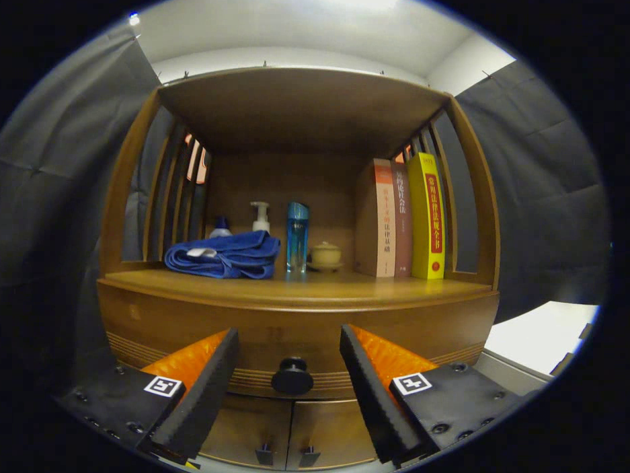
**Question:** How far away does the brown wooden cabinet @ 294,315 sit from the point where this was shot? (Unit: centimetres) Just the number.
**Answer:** 21.5

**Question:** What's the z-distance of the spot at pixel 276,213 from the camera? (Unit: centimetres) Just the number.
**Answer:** 58.4

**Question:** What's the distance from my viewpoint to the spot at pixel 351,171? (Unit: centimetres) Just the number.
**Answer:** 61.2

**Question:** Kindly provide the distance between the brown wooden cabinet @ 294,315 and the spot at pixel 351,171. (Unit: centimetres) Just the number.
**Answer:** 52.2

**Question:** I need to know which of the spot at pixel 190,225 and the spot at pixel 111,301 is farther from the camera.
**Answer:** spot at pixel 190,225

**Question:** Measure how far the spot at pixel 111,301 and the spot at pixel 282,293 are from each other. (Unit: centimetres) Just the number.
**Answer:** 24.3

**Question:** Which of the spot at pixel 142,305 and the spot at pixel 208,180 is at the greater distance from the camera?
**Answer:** spot at pixel 208,180

